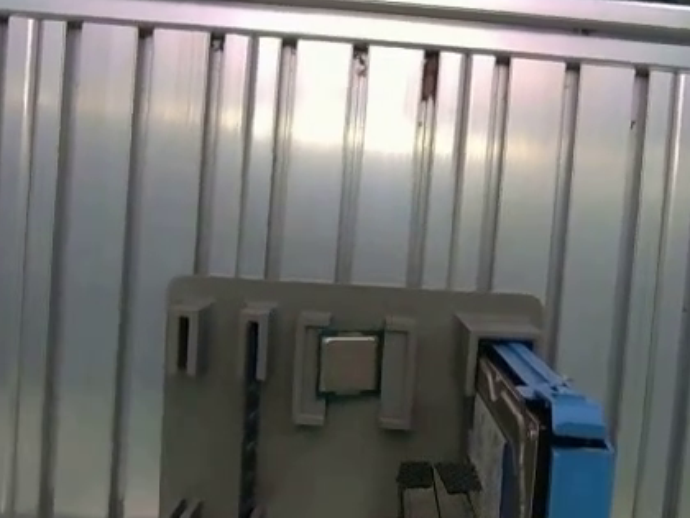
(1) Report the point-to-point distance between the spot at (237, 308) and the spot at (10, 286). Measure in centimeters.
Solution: 12.9
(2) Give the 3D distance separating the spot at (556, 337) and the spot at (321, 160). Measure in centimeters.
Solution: 16.7
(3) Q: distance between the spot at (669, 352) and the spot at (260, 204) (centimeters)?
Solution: 24.9
